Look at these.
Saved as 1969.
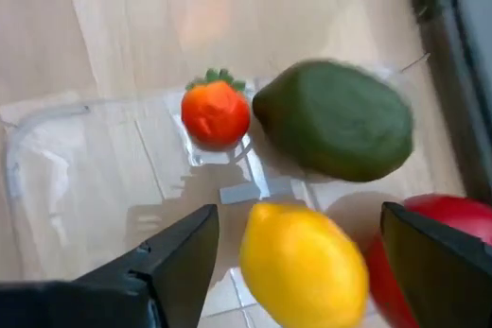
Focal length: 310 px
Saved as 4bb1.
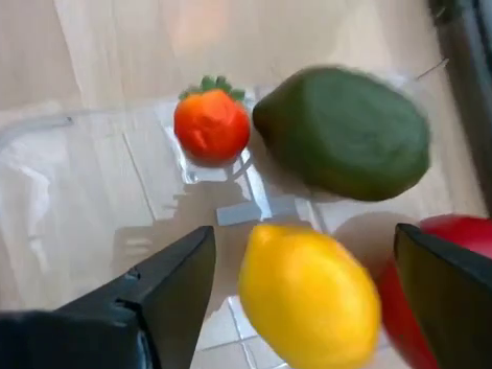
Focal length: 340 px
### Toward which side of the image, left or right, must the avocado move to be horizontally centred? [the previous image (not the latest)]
left

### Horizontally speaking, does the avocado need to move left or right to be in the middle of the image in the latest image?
left

